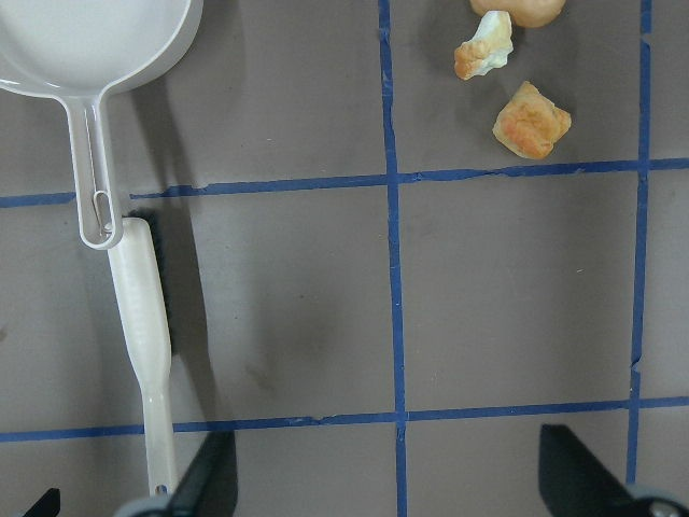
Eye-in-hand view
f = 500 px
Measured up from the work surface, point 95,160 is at 72 millimetres.
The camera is 479 millimetres above the work surface.
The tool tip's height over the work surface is 329 millimetres.
